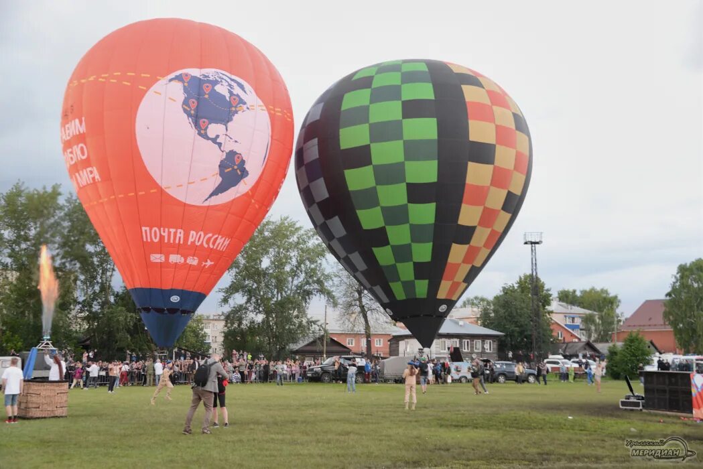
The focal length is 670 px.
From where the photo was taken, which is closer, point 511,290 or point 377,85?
point 377,85

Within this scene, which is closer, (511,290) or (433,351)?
(433,351)

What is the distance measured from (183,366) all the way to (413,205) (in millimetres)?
19061

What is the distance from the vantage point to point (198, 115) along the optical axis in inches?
701

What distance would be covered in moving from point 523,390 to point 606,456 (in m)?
19.5

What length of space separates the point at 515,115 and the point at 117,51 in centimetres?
1225

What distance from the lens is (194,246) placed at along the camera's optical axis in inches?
710

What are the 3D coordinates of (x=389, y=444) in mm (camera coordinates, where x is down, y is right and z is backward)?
(3319, 593, -10508)

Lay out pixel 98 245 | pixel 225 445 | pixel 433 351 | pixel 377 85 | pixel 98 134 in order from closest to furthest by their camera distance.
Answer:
1. pixel 225 445
2. pixel 98 134
3. pixel 377 85
4. pixel 98 245
5. pixel 433 351

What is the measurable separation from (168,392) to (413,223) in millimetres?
9297

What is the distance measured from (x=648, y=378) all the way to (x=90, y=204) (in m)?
15.5

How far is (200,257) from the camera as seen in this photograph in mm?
18203

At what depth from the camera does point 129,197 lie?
17.5m

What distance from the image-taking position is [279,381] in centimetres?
3291

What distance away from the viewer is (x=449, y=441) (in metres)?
10.9

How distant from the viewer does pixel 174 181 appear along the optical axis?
17.6m

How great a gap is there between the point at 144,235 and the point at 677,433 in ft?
43.1

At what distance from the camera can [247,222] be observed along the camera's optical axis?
19469mm

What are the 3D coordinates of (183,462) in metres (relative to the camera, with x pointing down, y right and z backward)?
(3.03, -2.23, -8.84)

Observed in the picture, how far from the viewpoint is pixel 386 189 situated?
19984 millimetres

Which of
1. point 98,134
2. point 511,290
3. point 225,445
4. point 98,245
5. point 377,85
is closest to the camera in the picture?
point 225,445

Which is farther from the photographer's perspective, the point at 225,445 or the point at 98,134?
the point at 98,134

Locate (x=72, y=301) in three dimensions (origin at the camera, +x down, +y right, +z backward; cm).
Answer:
(436, -1808, -4303)
